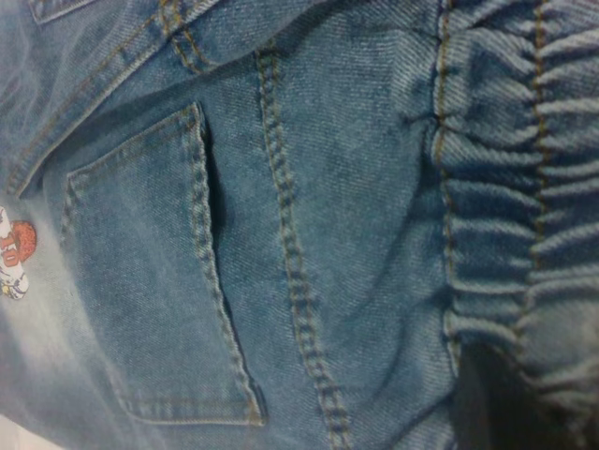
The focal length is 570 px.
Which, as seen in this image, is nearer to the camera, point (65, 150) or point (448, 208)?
point (448, 208)

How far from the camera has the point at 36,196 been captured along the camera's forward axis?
0.983 feet

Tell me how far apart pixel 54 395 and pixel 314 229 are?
24.5 cm

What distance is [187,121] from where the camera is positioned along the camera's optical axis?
0.667ft

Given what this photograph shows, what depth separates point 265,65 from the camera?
171 millimetres

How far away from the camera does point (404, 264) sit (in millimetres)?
147

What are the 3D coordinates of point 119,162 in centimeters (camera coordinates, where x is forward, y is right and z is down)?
(24.0, -7.3, -2.8)

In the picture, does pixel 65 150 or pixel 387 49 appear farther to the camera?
pixel 65 150

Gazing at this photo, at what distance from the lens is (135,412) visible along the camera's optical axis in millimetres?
270

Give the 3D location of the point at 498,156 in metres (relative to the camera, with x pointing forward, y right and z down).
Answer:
(0.125, 0.045, -0.016)

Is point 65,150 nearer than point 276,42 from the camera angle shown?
No

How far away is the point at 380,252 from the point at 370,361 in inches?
1.27

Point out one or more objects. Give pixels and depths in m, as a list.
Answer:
- back pocket [158,271]: 0.234 m
- gathered waistband [511,233]: 0.126 m

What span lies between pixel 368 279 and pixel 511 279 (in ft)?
0.127

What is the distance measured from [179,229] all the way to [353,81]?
0.097 metres

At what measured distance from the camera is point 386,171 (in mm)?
145

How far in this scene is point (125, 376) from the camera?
0.271 meters

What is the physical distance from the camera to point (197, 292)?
21.5 cm
